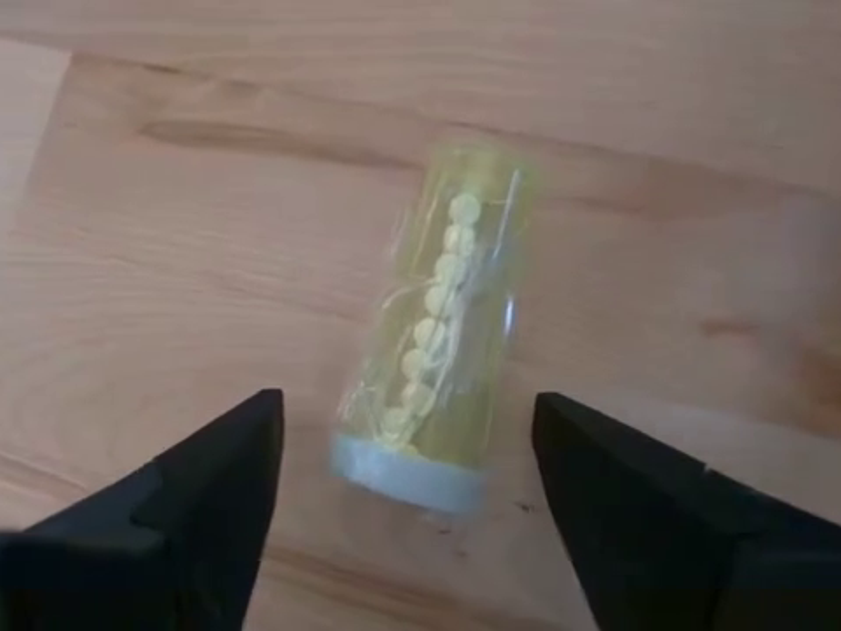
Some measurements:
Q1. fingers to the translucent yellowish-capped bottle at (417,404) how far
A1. Approx. 0.4 cm.

